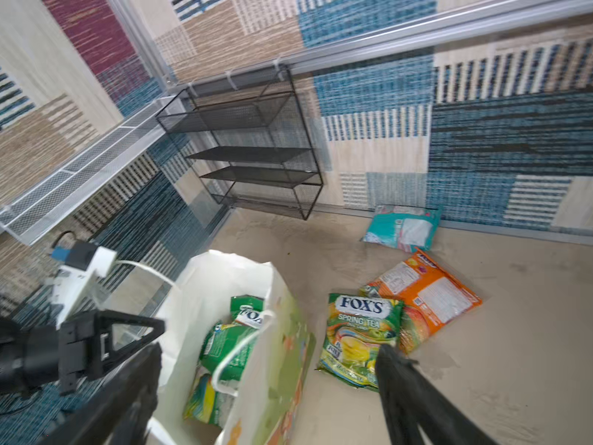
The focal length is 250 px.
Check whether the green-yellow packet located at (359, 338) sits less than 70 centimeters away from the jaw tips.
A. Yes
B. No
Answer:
A
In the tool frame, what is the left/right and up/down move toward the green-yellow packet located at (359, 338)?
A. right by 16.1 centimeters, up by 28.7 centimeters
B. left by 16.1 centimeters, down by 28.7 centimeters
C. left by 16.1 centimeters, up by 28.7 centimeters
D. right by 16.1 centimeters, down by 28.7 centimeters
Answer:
D
